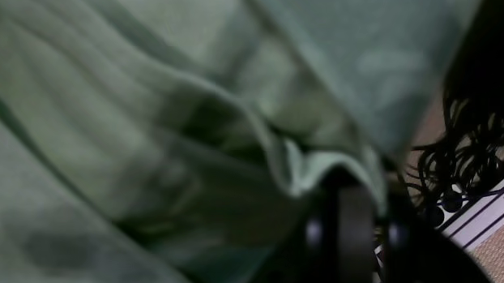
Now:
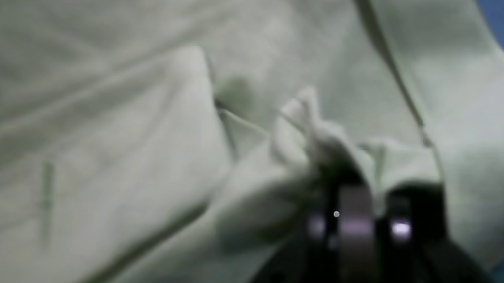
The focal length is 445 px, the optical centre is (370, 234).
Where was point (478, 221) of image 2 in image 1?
out of view
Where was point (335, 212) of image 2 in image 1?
on the gripper
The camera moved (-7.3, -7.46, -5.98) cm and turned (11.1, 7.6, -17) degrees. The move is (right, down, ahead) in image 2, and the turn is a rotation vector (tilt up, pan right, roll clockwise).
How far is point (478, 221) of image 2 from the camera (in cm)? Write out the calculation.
Same point in image 1: out of view, so can't triangulate
Depth ≈ 12.4 cm
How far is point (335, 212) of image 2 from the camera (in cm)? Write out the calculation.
Same point in image 1: it moves with the camera, so can't triangulate
Depth ≈ 10.3 cm
